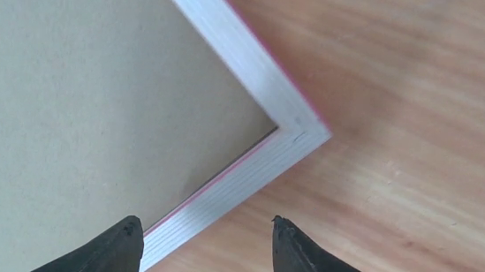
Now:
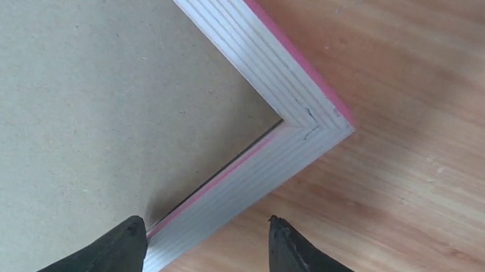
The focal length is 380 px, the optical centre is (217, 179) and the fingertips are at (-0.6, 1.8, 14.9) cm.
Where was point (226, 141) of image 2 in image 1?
[230, 143]
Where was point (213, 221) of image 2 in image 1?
[210, 215]
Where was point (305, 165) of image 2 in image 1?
[291, 165]
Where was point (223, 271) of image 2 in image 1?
[217, 262]
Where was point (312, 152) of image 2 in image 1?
[298, 153]
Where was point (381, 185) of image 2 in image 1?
[351, 185]
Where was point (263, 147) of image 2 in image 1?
[260, 149]
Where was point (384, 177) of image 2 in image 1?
[353, 178]
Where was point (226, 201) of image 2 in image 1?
[223, 197]
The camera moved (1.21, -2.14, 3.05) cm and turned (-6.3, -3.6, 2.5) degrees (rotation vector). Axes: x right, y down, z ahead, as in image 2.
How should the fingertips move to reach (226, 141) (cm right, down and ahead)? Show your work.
Match in image 1: (230, 143)
Lens distortion: small
Without the rotation = (230, 143) rotated by (6.3, 3.6, -2.5) degrees = (252, 99)
Shift in y = 99 - 141 = -42 px
Pixels from centre = 99 - 179 = -80 px
Depth = (focal length × move down - pixels from centre × move ahead) / shift = (380 × (-2.14) - (-80) × 3.05) / (-42) = (-813.2 - (-244)) / (-42) = -569.2 / (-42) = 13.6 cm
Right of the camera = (x - centre x) × depth / focal length = (226 - 217) × 13.6 / 380 = 0.3 cm
Down from the camera = (y - centre y) × depth / focal length = (141 - 179) × 13.6 / 380 = -1.4 cm
Offset = (right, down, depth) - fingertips = (0.3, -1.4, 13.6) - (-0.6, 1.8, 14.9) = (0.9, -3.2, -1.3) cm
Between the fingers? no
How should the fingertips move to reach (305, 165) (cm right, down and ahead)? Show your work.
Match in image 1: (291, 165)
Lens distortion: small
Without the rotation = (291, 165) rotated by (6.3, 3.6, -2.5) degrees = (315, 118)
Shift in y = 118 - 165 = -47 px
Pixels from centre = 118 - 179 = -61 px
Depth = (focal length × move down - pixels from centre × move ahead) / shift = (380 × (-2.14) - (-61) × 3.05) / (-47) = (-813.2 - (-186.05)) / (-47) = -627.15 / (-47) = 13.3 cm
Right of the camera = (x - centre x) × depth / focal length = (305 - 217) × 13.3 / 380 = 3.1 cm
Down from the camera = (y - centre y) × depth / focal length = (165 - 179) × 13.3 / 380 = -0.5 cm
Offset = (right, down, depth) - fingertips = (3.1, -0.5, 13.3) - (-0.6, 1.8, 14.9) = (3.7, -2.3, -1.6) cm
Between the fingers? no
